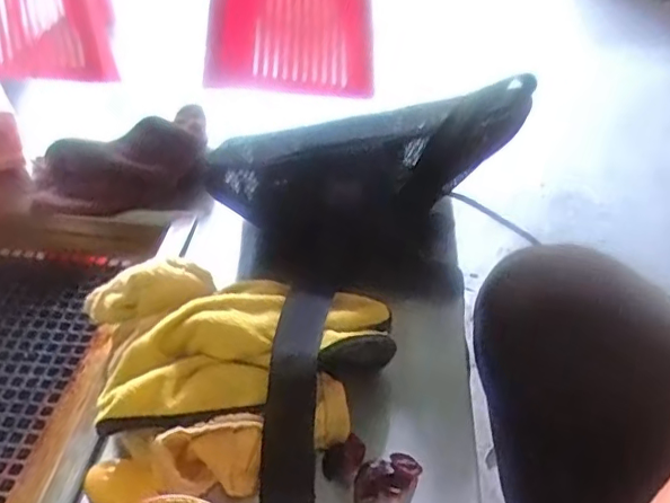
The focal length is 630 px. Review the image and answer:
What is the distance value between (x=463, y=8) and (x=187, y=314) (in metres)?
0.28

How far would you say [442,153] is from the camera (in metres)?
0.62

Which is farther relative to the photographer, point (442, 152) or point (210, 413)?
point (442, 152)

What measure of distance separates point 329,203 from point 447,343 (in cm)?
17.6

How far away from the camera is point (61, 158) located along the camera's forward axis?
0.59 metres

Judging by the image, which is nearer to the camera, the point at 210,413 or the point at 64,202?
the point at 210,413

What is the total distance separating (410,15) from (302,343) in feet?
1.01

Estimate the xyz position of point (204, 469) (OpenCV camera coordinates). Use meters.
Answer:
(-0.077, 0.129, 0.372)

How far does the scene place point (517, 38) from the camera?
0.45 m

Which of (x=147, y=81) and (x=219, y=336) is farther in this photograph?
(x=147, y=81)

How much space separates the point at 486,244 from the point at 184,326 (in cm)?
100.5

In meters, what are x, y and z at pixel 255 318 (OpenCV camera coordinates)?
(-0.053, 0.045, 0.424)

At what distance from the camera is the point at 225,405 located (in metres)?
0.39

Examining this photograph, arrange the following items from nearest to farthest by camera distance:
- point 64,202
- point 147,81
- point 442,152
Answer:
point 64,202
point 442,152
point 147,81

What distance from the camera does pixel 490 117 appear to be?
566mm

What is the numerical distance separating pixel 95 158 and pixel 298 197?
0.19 metres

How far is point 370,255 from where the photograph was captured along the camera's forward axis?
624 millimetres

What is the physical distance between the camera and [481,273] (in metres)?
1.39

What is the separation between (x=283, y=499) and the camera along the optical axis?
23.62 inches

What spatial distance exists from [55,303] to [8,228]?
0.10 meters

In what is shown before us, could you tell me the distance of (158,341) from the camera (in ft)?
1.32

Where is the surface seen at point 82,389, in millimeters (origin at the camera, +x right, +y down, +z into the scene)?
(-177, 97, 444)

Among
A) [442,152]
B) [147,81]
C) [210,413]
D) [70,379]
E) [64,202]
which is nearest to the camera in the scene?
[210,413]
